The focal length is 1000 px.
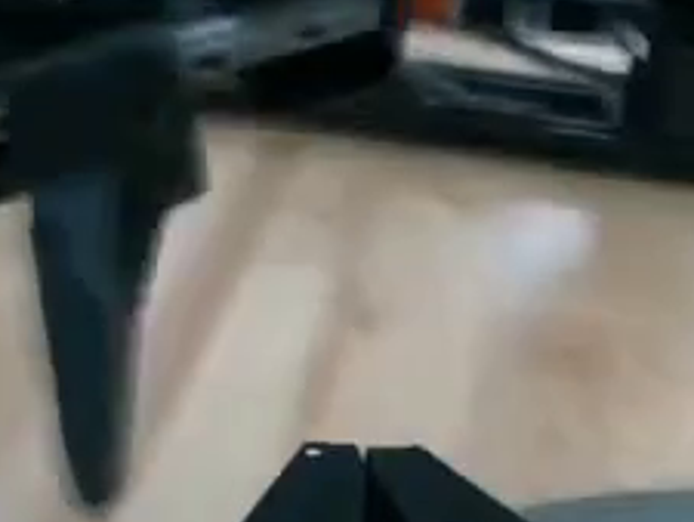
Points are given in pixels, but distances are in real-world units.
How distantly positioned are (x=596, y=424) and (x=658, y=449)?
0.020 m

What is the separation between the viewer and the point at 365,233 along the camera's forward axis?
0.422 metres

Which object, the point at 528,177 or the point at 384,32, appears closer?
the point at 384,32

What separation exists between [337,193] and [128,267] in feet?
0.944

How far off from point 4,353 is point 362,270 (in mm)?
140

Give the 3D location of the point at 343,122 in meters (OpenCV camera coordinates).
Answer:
(-0.003, -0.067, 0.497)

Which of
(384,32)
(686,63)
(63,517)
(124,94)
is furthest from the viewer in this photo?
(686,63)

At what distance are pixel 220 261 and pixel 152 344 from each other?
5.8 cm

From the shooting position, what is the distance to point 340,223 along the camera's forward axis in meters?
0.428

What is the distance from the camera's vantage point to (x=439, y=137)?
0.493 metres

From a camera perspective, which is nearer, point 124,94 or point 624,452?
point 124,94

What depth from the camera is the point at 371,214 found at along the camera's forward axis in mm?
435

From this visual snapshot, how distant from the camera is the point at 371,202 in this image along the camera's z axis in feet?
1.463

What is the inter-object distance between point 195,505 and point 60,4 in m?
0.167

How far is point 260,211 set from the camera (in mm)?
431

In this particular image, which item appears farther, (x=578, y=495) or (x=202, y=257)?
(x=202, y=257)

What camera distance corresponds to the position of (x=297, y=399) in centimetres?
33.0

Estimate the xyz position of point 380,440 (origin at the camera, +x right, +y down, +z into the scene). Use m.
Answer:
(0.010, 0.056, 0.317)

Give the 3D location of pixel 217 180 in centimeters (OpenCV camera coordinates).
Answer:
(-5.9, -3.6, 45.3)

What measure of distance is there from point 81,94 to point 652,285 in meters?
0.295

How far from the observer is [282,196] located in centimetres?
44.3

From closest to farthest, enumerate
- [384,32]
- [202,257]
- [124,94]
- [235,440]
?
[124,94] → [384,32] → [235,440] → [202,257]

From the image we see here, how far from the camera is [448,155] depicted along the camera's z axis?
1.606ft
